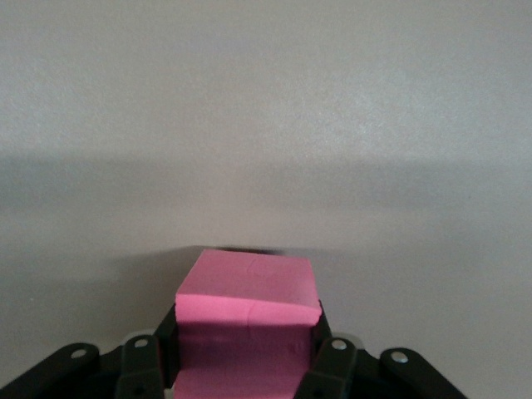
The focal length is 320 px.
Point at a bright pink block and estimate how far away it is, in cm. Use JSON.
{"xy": [248, 309], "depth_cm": 12.9}
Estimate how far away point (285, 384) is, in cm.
13.4
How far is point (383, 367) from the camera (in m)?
0.10
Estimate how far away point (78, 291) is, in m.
0.19
